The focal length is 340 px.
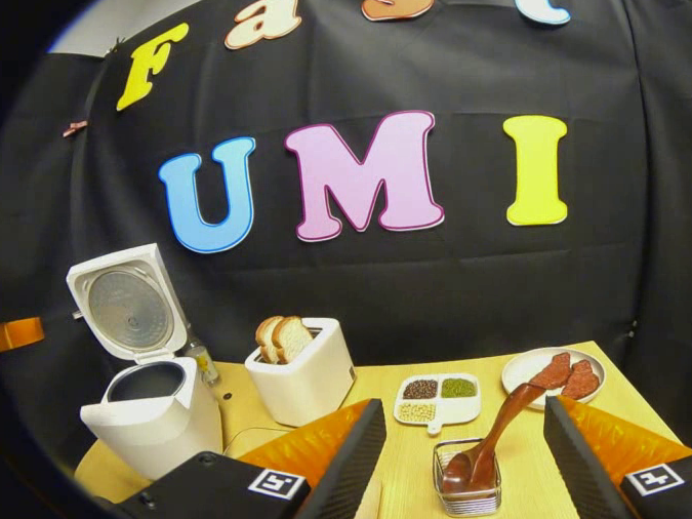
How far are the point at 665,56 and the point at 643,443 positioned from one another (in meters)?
1.101

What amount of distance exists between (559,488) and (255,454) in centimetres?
41.9

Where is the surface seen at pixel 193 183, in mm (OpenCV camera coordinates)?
(-444, -225, 827)

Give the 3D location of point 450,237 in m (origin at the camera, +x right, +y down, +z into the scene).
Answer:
(0.244, -0.059, 0.743)

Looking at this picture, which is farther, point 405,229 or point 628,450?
point 405,229

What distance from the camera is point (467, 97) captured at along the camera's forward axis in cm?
66.7

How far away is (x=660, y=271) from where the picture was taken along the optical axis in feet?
1.908

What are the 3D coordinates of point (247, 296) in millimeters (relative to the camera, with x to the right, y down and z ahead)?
(-276, 111, 874)

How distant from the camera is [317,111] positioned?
0.741m

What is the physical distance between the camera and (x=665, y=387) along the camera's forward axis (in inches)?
20.75

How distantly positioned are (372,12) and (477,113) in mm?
462

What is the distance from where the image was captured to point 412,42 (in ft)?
2.179

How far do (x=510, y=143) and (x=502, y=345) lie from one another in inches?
23.51

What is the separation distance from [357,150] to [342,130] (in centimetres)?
6.8

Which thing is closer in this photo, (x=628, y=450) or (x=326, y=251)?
(x=628, y=450)

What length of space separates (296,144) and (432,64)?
399 millimetres

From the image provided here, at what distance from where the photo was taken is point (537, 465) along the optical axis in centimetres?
32.0

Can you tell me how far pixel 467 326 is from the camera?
781 millimetres

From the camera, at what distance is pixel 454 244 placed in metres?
0.745

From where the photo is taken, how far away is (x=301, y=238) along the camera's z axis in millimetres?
814
